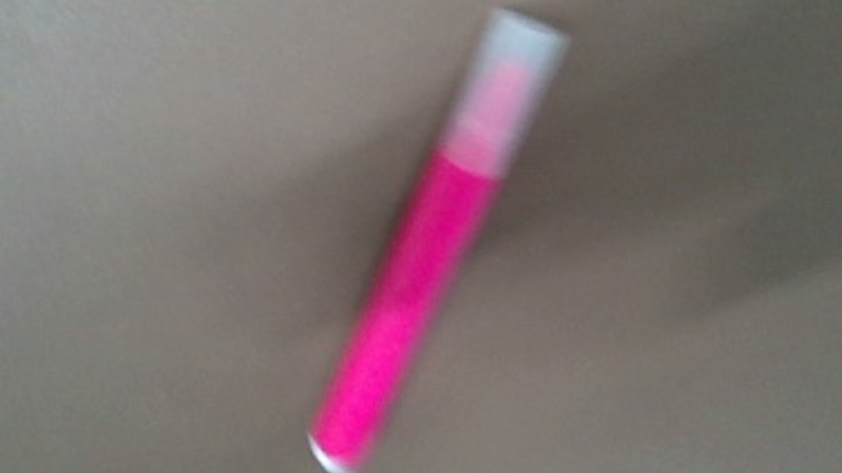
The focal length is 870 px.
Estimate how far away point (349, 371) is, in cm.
23.1
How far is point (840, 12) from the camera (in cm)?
18.7
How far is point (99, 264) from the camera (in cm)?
22.3
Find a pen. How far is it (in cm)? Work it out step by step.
Location: (436, 246)
Endpoints: (397, 230), (458, 258)
Apparent span = √((458 − 397)² + (258 − 230)²) = 67 px
Actual span ≈ 1.7 cm
Depth = focal length × actual span / apparent span = 870 × 1.7 / 67 = 22.1 cm
